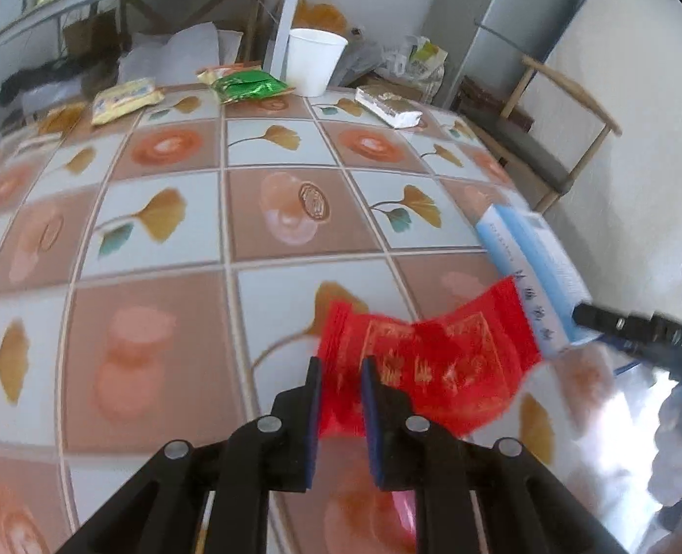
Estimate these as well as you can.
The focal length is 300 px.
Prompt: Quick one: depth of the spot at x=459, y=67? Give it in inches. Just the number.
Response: 48.4

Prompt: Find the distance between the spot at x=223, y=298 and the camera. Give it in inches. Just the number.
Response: 5.8

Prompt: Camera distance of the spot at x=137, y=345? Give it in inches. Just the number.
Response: 4.7

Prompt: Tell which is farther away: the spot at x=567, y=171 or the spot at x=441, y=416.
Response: spot at x=567, y=171

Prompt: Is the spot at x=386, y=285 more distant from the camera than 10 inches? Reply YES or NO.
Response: NO.

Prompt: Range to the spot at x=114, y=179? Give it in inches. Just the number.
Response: 7.0

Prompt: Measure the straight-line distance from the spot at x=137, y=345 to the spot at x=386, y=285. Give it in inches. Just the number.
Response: 5.6

